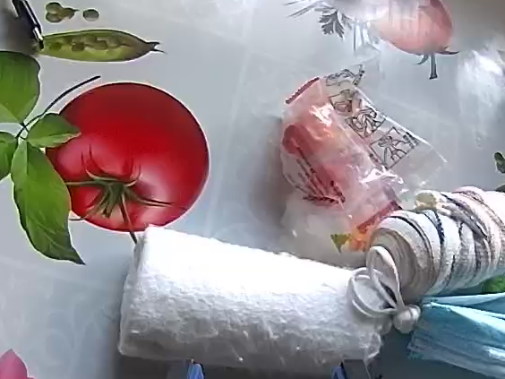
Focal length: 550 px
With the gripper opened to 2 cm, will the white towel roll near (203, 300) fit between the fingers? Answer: No
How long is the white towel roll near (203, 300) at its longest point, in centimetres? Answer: ~10.0 cm
